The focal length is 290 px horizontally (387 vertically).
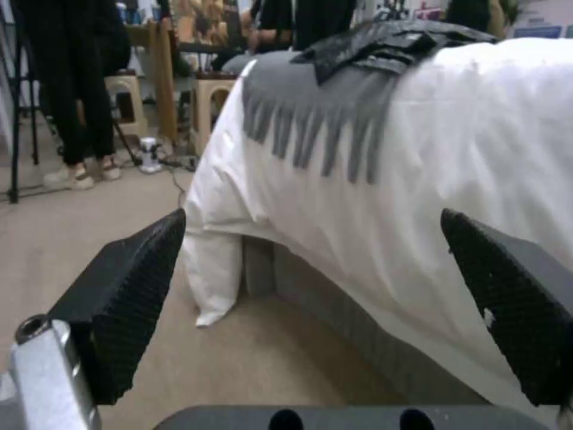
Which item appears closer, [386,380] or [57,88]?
[386,380]

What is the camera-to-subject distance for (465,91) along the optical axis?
35.9 centimetres

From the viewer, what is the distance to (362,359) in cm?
72.3

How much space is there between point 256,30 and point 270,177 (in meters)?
1.760

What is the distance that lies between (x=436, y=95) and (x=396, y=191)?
0.361 ft

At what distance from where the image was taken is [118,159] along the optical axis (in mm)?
1980

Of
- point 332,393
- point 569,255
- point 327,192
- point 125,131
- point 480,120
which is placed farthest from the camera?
point 125,131

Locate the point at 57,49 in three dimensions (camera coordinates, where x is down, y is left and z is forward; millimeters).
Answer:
(-615, 1148, 1440)

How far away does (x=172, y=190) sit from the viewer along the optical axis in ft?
5.344

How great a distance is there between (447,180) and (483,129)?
59mm

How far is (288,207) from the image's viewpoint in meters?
0.633

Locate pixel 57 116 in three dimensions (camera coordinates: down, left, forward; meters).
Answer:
(-0.383, 1.204, 1.506)

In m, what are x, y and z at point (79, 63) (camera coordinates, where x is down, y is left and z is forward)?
(-0.609, 1.122, 1.554)

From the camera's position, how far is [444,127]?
37.5cm

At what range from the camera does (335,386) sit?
673mm

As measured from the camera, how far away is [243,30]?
2114 millimetres

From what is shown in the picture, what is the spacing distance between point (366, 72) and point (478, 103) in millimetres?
177

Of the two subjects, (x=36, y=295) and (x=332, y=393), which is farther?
(x=36, y=295)

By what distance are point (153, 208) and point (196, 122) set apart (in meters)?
0.767

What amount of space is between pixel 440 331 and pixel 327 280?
366 millimetres

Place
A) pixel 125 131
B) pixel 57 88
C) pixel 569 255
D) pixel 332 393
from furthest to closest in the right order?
1. pixel 125 131
2. pixel 57 88
3. pixel 332 393
4. pixel 569 255

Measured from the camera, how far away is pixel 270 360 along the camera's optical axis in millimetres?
729

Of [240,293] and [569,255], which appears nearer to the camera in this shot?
[569,255]
